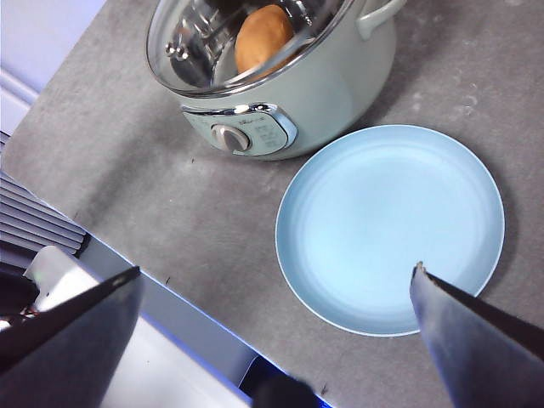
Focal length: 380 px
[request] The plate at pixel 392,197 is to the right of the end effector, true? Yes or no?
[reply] Yes.
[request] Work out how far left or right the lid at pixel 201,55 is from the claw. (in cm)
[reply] Left 9.3 centimetres.
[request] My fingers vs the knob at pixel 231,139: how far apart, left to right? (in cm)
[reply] Left 4.6 centimetres.
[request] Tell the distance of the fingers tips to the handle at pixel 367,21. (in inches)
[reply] 10.5 inches.
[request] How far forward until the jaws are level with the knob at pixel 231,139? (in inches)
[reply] 10.2 inches.
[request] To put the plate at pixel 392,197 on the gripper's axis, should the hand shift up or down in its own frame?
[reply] Down.
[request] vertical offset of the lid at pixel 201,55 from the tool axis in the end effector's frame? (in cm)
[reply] Up 7.0 centimetres.
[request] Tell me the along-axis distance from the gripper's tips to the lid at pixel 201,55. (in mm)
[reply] 383 millimetres.
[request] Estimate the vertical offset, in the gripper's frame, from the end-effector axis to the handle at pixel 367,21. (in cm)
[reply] Up 9.7 centimetres.
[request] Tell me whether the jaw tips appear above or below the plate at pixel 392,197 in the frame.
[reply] Below.
